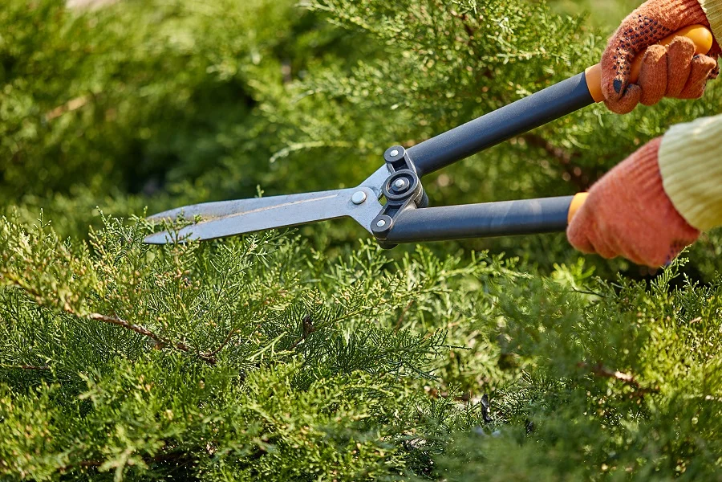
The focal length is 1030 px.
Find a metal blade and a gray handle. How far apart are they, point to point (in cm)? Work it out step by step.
Metal blade: pixel (268, 214), depth ~ 106.4 cm
Gray handle: pixel (481, 220), depth ~ 92.7 cm
Gap across the image ~ 20.4 cm
Depth gap = 106.4 - 92.7 = 13.7 cm
Total distance = sqrt(gap across the image**2 + depth gap**2) = sqrt(20.4**2 + 13.7**2) = 24.6 cm
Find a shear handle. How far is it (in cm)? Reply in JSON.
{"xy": [527, 114], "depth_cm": 101.4}
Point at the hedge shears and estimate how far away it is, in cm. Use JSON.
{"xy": [410, 173], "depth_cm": 103.4}
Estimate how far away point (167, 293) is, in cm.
100.7
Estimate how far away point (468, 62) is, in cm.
130.8
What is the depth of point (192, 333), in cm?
99.6
